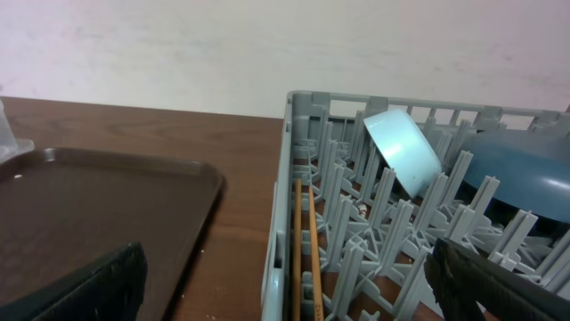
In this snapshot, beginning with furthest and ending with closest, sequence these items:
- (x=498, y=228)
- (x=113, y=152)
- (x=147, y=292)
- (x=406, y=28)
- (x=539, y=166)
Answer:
(x=406, y=28) → (x=113, y=152) → (x=498, y=228) → (x=539, y=166) → (x=147, y=292)

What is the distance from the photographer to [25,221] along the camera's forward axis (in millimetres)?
321

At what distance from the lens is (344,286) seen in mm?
222

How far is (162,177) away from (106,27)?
340 mm

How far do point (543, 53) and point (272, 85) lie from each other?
0.493m

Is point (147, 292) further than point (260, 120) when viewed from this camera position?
No

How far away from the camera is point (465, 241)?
1.066ft

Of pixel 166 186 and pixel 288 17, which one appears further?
pixel 288 17

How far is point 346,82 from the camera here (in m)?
0.559

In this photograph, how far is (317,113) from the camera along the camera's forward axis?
1.593ft

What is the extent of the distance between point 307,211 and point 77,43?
0.551 m

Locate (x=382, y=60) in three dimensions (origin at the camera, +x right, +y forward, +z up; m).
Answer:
(0.186, 0.535, 0.184)

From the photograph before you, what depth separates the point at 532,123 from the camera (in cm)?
46.9

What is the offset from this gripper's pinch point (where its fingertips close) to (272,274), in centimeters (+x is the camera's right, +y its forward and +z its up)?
(-0.6, 7.5, -3.3)

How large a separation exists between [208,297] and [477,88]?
23.19 inches

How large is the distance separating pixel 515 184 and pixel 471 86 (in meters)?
0.321

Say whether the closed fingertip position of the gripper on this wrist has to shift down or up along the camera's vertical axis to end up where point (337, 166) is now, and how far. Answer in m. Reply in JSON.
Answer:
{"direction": "up", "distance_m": 0.028}

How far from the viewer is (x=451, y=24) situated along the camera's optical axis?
0.499 m

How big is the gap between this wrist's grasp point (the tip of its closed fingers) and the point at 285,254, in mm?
107

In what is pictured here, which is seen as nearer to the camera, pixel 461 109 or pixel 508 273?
pixel 508 273

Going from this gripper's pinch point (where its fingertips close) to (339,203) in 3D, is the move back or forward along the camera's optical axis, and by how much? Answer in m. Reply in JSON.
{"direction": "forward", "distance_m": 0.157}

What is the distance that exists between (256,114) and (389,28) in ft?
0.975

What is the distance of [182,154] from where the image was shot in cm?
46.8

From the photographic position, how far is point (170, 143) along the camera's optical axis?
496 mm

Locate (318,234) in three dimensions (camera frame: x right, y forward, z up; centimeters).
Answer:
(4.0, 32.3, -8.3)

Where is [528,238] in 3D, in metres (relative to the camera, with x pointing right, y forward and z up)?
(0.282, 0.328, -0.091)

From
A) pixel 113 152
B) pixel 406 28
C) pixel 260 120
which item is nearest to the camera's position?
pixel 113 152
